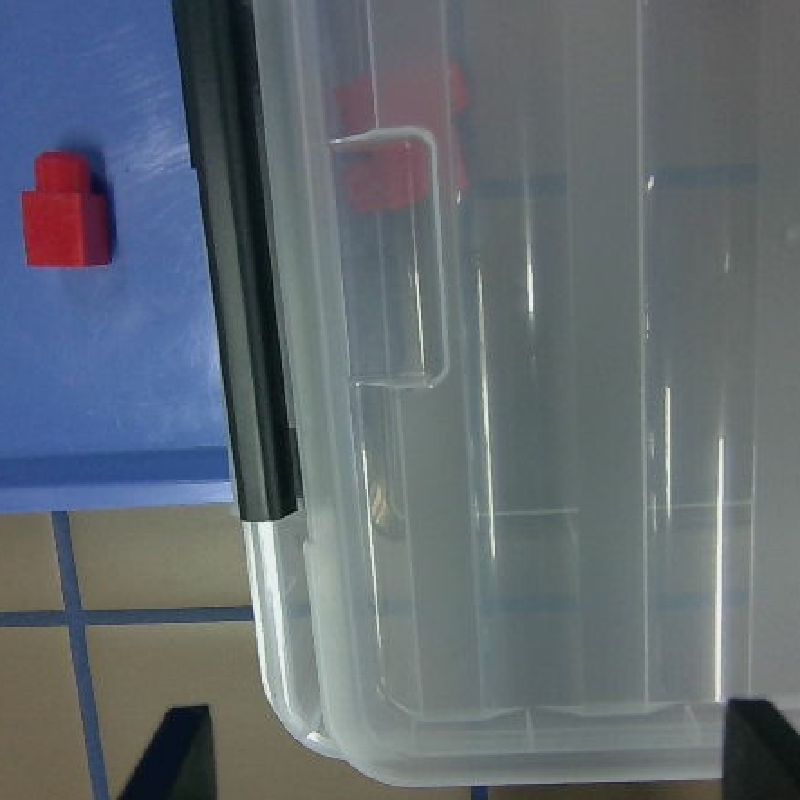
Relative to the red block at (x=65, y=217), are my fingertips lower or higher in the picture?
Lower.
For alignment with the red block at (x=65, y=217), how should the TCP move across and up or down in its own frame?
Left 18.1 centimetres; up 12.9 centimetres.
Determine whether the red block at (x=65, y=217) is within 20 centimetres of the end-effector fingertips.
No.
